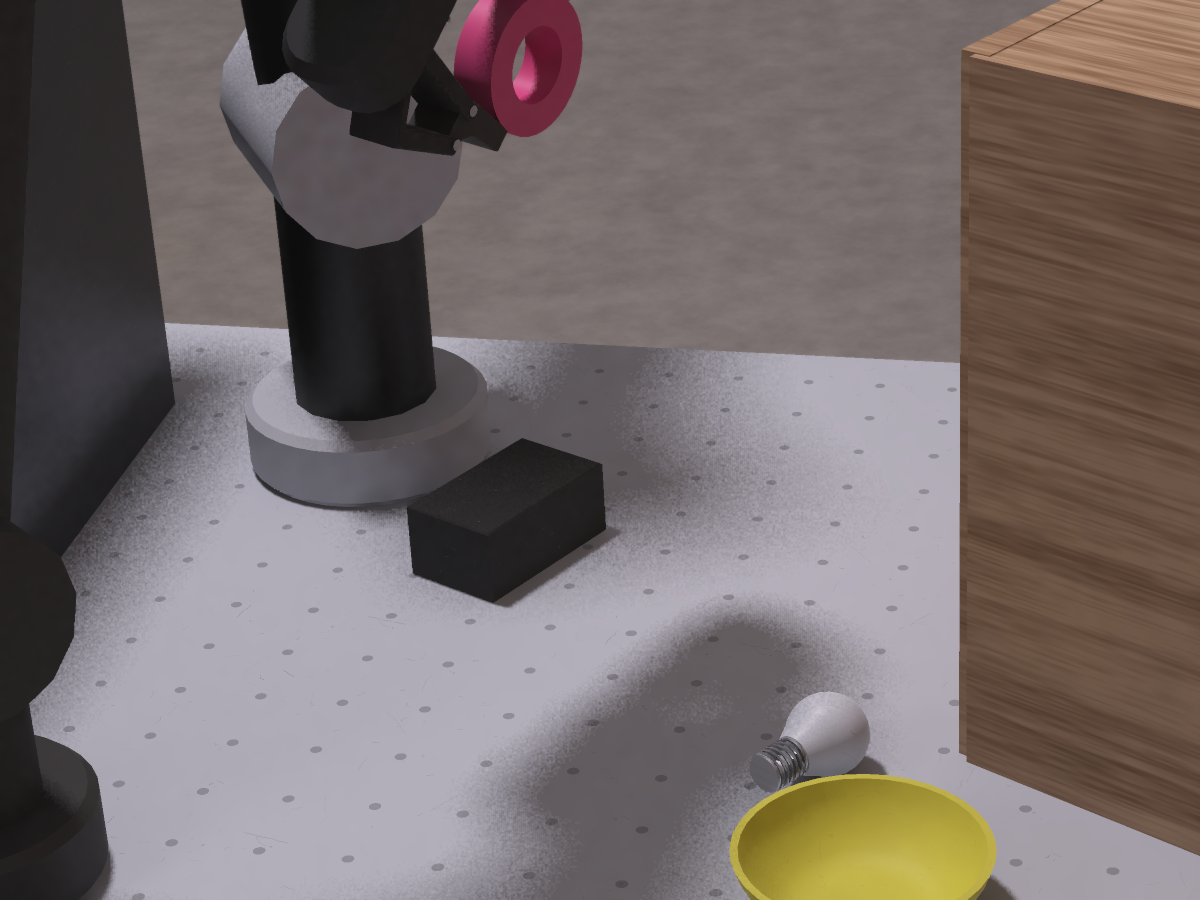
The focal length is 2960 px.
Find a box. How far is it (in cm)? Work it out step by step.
Location: (506, 519)
Opposite edges: (416, 574), (601, 464)
Span in pixels = √((601 − 416)² + (574 − 464)²) = 215 px
Real span ≈ 9.8 cm
Distance from the camera = focal length × real span ÷ span in pixels = 2960 × 9.8 ÷ 215 = 134.9 cm
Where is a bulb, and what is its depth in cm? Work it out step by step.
Location: (814, 742)
Opposite edges: (782, 787), (854, 702)
Span in pixels = √((854 − 782)² + (787 − 702)²) = 111 px
Real span ≈ 4.6 cm
Distance from the camera = focal length × real span ÷ span in pixels = 2960 × 4.6 ÷ 111 = 122.7 cm
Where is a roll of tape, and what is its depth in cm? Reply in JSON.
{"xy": [540, 67], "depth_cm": 120.0}
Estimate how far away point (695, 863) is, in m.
1.128
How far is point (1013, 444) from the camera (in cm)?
110.0
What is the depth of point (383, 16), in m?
1.080
